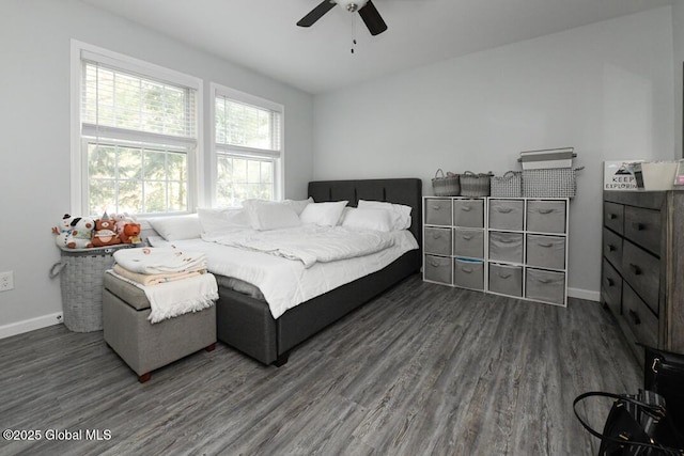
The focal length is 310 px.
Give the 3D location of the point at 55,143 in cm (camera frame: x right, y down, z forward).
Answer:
(-223, -66, 243)

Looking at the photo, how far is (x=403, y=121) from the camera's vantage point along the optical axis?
401 cm

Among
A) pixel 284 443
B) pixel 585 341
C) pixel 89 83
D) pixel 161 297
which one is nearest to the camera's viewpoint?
pixel 284 443

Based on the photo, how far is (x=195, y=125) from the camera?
333 cm

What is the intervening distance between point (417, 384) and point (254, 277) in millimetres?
1117

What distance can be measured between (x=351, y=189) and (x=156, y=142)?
232 centimetres

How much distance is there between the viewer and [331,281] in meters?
2.26

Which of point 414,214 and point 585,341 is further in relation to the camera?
point 414,214

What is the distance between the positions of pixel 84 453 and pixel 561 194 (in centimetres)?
363

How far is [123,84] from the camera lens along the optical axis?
2814 millimetres

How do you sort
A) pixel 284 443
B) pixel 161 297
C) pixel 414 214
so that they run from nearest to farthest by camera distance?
pixel 284 443 → pixel 161 297 → pixel 414 214

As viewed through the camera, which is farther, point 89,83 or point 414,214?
point 414,214

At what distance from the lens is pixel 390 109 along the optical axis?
4.10 meters

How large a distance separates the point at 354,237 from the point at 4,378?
239 cm

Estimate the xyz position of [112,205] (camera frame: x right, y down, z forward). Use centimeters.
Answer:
(-207, -20, 282)

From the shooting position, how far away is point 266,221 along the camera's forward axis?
132 inches

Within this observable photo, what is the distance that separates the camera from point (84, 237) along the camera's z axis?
7.86 feet

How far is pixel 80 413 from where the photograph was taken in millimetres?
1484

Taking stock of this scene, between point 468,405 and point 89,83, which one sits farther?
point 89,83

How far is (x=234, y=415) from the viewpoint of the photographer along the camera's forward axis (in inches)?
57.9

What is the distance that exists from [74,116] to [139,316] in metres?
1.93

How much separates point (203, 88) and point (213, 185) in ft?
3.40

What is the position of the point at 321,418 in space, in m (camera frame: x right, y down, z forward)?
(-0.10, 0.89, 1.46)
